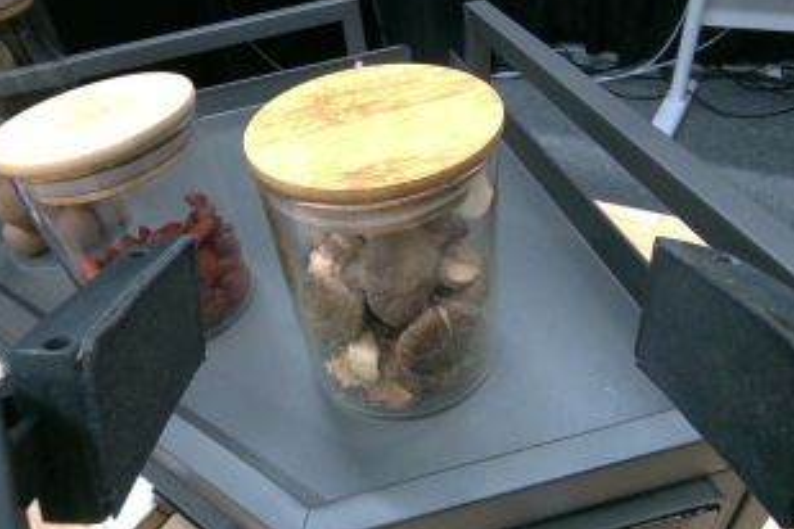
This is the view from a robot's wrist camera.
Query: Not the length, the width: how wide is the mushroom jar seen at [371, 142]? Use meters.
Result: 0.057
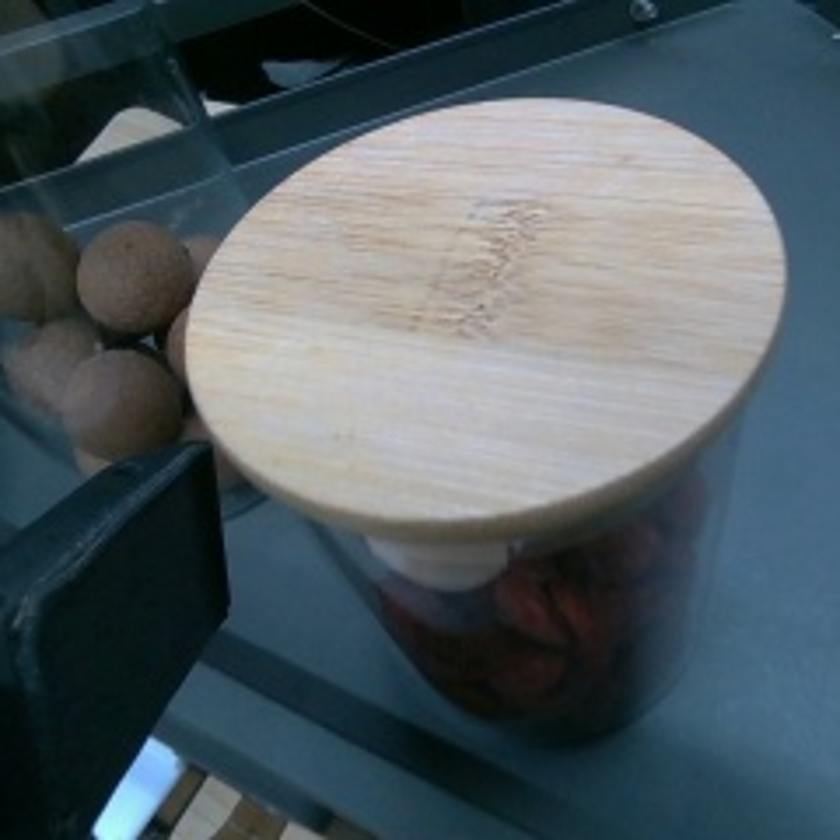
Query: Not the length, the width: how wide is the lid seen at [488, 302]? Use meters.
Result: 0.063
